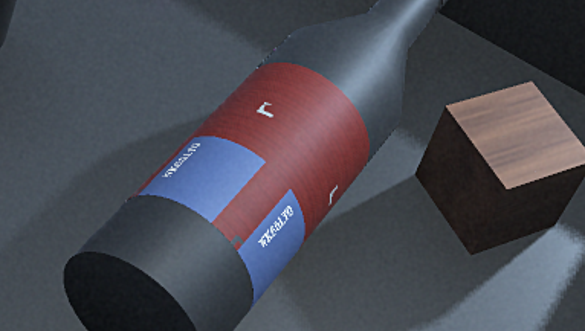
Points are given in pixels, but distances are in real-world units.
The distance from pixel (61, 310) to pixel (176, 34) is 0.199 m.
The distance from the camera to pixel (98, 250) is 0.533 m.
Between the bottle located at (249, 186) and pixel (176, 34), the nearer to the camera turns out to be the bottle located at (249, 186).
